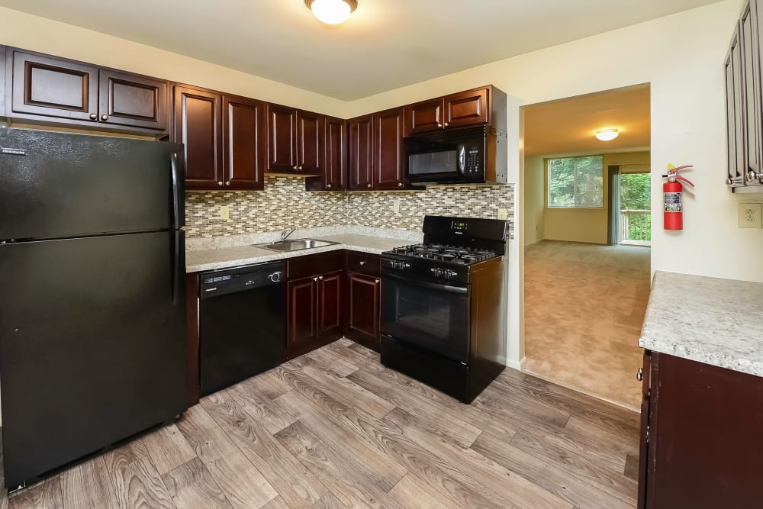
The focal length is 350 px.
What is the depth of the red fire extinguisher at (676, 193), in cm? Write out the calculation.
Endpoints: (678, 166), (678, 230)
True size ≈ 36.2 cm
Apparent size = 230 − 166 = 64 px
Depth = focal length × true size ÷ apparent size = 350 × 36.2 ÷ 64 = 198.0 cm
